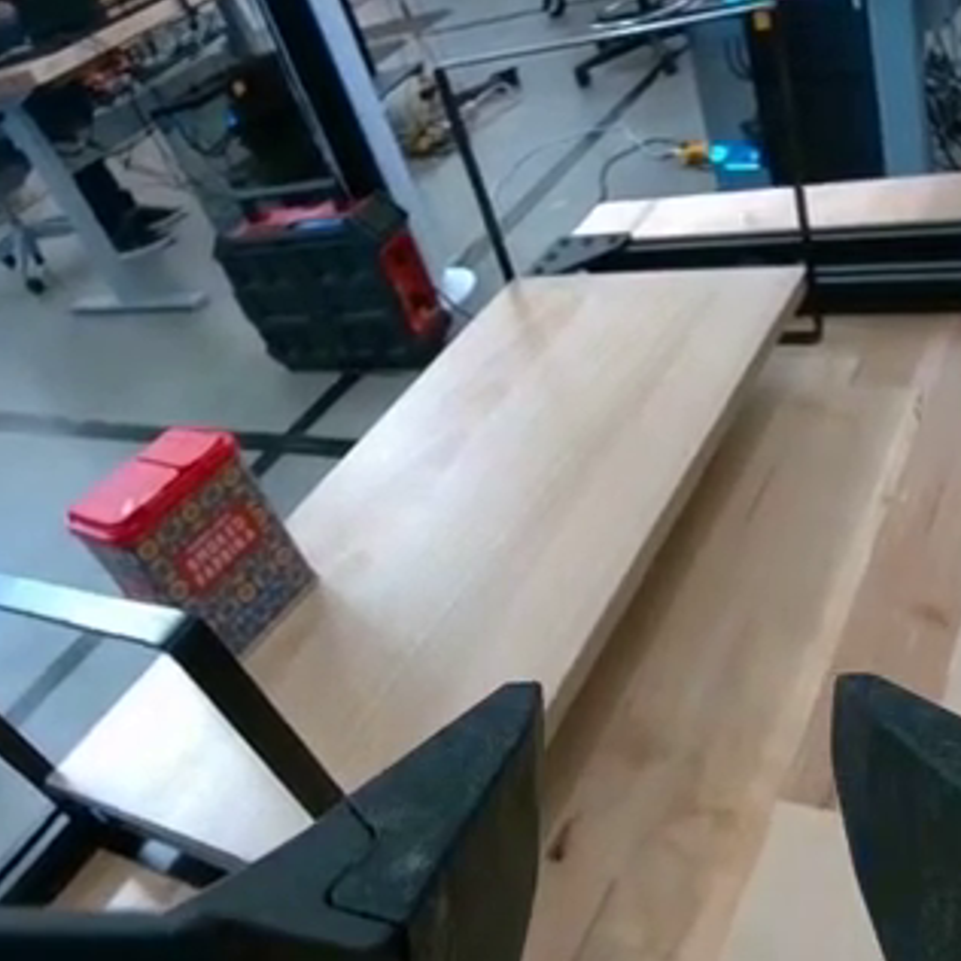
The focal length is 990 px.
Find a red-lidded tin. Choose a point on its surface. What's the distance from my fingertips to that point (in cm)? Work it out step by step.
Where the fingertips would meet: at (678, 721), depth ~ 11.0 cm
Red-lidded tin: at (177, 527), depth ~ 38.5 cm
Forward = object depth - fingertip depth = 38.5 - 11.0 = 27.5 cm
Right of the fingertips ~ -17.1 cm
Down from the fingertips ~ -2.8 cm
Straight-line distance = sqrt(forward**2 + right**2 + down**2) = sqrt(27.5**2 + (-17.1)**2 + (-2.8)**2) = 32.5 cm
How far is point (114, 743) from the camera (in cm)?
40.2
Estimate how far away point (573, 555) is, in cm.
41.2
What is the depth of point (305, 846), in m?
0.067
